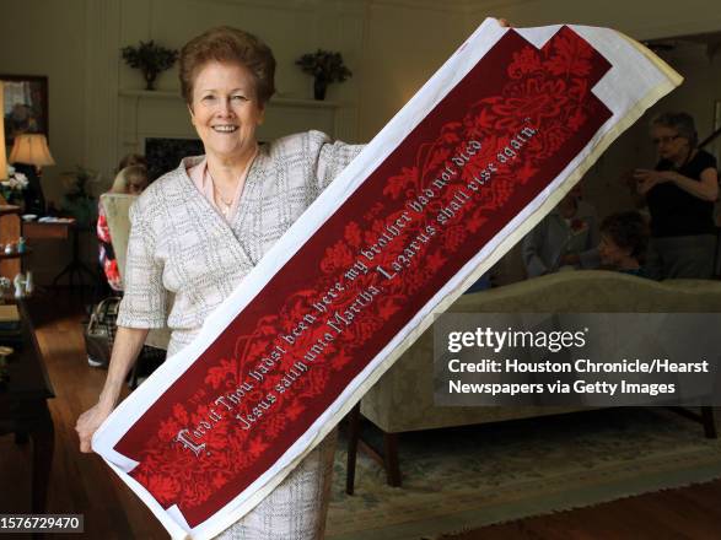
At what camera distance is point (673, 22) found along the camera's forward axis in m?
6.17

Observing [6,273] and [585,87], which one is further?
[6,273]

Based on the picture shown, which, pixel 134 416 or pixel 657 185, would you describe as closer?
pixel 134 416

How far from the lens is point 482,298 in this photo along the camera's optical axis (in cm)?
286

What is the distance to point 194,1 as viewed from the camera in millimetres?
7461

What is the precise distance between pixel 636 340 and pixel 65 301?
4860 mm

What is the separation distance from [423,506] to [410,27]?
6.85 meters

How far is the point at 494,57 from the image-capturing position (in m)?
1.42

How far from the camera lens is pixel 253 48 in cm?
139

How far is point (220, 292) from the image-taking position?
1.46 m

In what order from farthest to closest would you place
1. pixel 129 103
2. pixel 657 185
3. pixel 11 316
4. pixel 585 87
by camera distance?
1. pixel 129 103
2. pixel 657 185
3. pixel 11 316
4. pixel 585 87

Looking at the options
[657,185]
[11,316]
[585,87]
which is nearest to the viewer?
[585,87]

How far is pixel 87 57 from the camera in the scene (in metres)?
7.10

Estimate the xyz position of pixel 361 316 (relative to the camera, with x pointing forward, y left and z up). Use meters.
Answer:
(1.48, 0.00, -0.09)

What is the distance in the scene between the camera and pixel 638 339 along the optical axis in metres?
3.29

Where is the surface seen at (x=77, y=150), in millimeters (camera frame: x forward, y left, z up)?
(7226, 2645, 1121)

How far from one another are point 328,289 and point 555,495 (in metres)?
1.86

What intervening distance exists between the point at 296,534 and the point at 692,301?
2514 mm

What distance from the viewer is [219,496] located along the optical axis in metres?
1.50

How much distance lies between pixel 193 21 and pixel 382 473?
225 inches

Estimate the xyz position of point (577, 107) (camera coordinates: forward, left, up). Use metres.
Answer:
(1.42, -0.40, 0.30)

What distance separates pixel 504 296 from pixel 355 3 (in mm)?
6070

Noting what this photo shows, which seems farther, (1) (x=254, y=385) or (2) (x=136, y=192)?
(2) (x=136, y=192)
